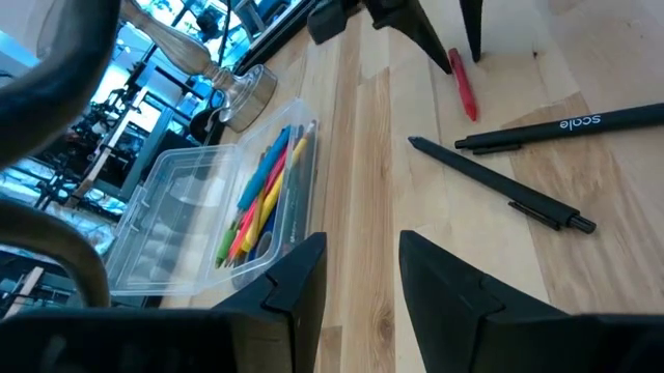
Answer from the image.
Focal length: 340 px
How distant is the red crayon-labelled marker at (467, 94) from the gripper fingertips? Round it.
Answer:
19 cm.
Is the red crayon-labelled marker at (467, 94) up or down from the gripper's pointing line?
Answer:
Up.
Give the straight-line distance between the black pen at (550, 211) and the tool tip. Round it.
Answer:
12 cm.
